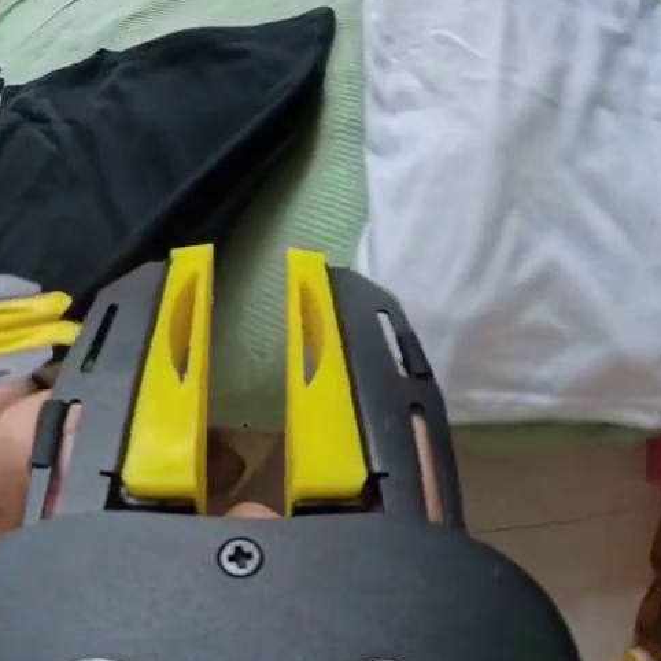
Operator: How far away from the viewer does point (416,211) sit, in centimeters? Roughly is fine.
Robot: 24
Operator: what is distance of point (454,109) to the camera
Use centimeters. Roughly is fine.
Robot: 23
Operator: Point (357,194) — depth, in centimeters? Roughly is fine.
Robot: 31
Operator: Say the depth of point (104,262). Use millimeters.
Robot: 336
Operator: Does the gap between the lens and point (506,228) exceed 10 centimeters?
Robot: yes
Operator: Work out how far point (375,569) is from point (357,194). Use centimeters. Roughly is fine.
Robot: 30
